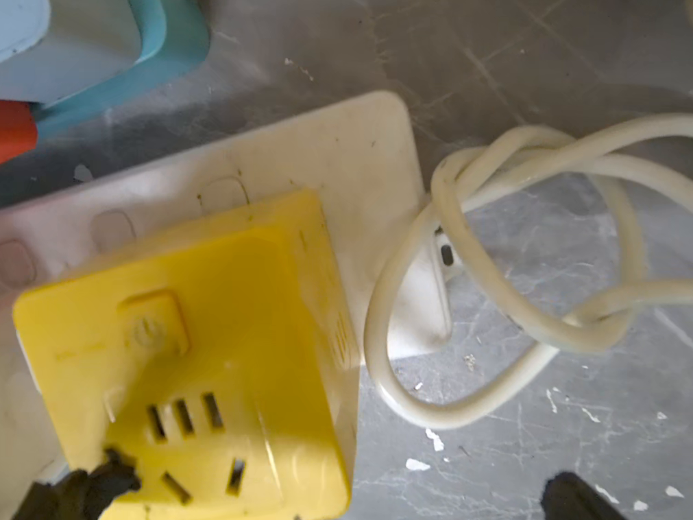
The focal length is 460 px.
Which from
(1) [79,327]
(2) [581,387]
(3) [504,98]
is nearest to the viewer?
(1) [79,327]

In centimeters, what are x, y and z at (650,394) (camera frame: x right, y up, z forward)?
(10.9, -4.5, 18.1)

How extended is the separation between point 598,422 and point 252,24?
186 millimetres

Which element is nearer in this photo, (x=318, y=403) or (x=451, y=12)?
(x=318, y=403)

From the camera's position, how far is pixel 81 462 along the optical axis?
9.8cm

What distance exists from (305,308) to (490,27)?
11.3cm

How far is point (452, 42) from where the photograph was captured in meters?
0.153

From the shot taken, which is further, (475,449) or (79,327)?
(475,449)

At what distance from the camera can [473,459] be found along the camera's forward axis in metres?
0.195

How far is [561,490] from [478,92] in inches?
4.41

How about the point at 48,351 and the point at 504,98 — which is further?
the point at 504,98

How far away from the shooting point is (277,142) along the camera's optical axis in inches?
5.33

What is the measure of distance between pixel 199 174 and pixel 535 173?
0.343 ft

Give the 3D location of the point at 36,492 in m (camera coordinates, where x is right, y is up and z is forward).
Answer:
(-0.058, -0.040, 0.084)

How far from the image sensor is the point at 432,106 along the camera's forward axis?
0.159m

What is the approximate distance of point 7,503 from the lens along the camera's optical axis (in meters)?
0.115

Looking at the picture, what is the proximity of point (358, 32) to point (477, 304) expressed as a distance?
100mm

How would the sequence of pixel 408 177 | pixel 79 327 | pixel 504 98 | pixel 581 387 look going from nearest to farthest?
pixel 79 327
pixel 408 177
pixel 504 98
pixel 581 387

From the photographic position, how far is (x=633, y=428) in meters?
0.185

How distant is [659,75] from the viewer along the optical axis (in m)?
0.151

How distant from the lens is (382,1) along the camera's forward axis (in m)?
0.151

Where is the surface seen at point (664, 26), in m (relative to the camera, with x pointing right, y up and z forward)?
(0.097, 0.068, 0.148)

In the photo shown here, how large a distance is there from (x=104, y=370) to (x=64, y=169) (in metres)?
0.118
